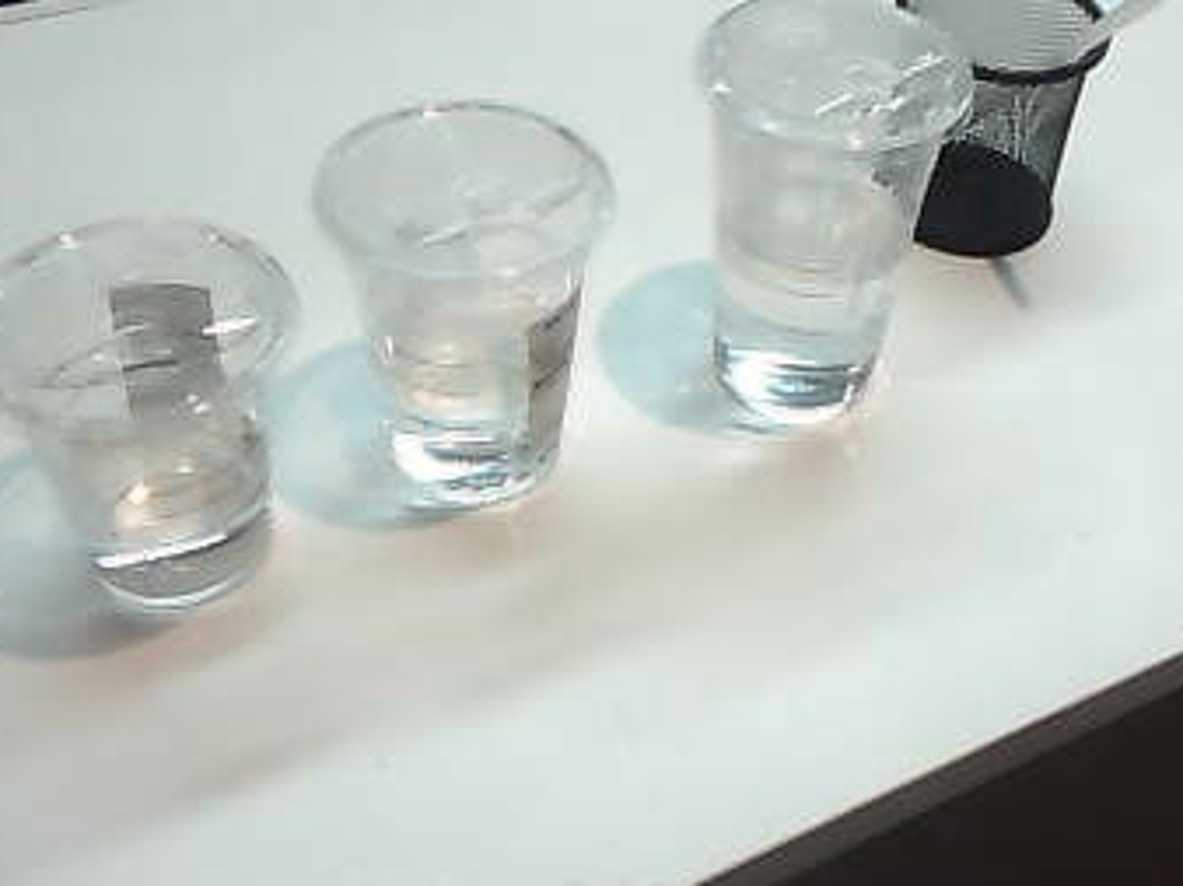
- the shortest cup seen at (124, 337) measured width (cm): 8.7
